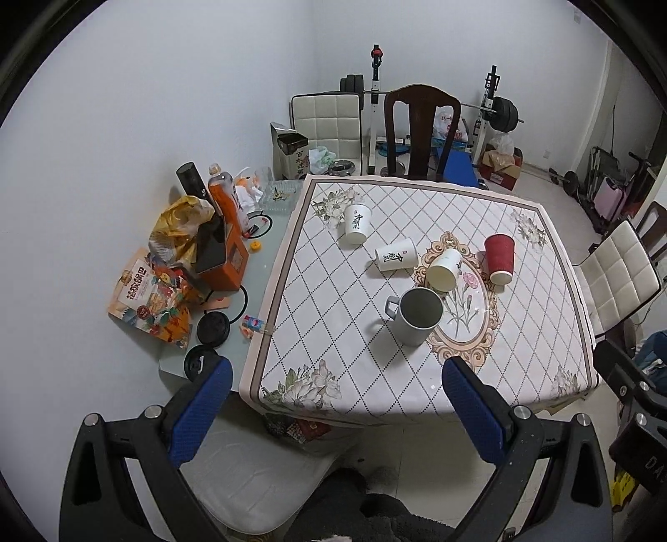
Which lies at the greater depth: pixel (395, 333) or pixel (484, 186)? Answer in a sentence.
Answer:
The farther one is pixel (484, 186).
Which lies at the greater depth: pixel (235, 212) or pixel (281, 372)? Answer in a sentence.
Answer:
The farther one is pixel (235, 212).
Which lies at the greater depth: pixel (216, 373) or pixel (467, 204)? Answer in a sentence.
Answer:
The farther one is pixel (467, 204).
What depth would a depth sensor at the camera report for pixel (371, 320)? A rough figure will do. Tell me briefly.
Answer:
Depth: 0.53 m.
Report the point-to-point distance between pixel (216, 373) and pixel (371, 320). A rough figure will do. Tell me briefly.
Answer:
About 0.45 m.
How far from pixel (484, 186) is pixel (395, 333)? A rough figure will do. Tell me briefly.
Answer:
About 1.84 m.
I'd like to know the distance between pixel (235, 212) and pixel (281, 372). A rough figure will do. Tell me briefly.
Answer:
Around 0.42 m.
